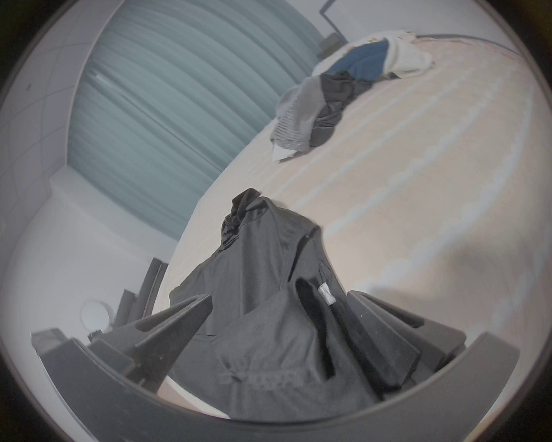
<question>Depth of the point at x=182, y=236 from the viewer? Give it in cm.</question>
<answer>106.0 centimeters</answer>
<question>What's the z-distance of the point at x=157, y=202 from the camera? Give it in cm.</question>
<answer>179.2 centimeters</answer>
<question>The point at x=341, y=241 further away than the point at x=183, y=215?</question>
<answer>No</answer>
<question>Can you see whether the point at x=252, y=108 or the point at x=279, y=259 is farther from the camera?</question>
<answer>The point at x=252, y=108</answer>
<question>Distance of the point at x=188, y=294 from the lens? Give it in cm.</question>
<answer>35.4 centimeters</answer>
